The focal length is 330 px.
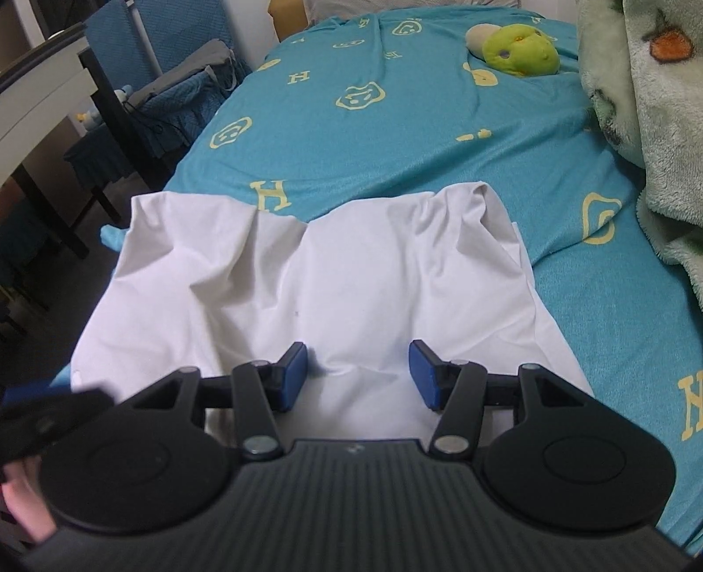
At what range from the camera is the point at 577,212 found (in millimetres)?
213

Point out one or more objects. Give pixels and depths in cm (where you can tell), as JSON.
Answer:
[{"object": "fluffy pale green blanket", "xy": [659, 123]}, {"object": "garment", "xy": [352, 273], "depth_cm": 17.1}, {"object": "green plush toy", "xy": [519, 51], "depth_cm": 36.2}]

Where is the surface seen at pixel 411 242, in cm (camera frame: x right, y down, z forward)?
(2.9, -1.8, 17.6)

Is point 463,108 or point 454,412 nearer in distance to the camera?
point 454,412

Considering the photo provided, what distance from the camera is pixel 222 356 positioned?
150 millimetres

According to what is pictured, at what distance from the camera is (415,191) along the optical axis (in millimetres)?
261

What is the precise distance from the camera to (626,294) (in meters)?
0.175

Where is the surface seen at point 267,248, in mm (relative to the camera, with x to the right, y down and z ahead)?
(-54, -17, 188)

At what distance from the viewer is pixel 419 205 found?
182mm

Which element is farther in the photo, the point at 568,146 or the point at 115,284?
the point at 568,146

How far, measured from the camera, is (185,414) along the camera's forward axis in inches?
2.47

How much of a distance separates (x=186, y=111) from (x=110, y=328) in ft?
3.187

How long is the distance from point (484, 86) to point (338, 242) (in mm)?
366

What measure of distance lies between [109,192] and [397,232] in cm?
170.6

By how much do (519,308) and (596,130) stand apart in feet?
1.055

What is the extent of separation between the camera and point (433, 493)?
0.144 feet

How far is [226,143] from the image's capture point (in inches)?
16.58
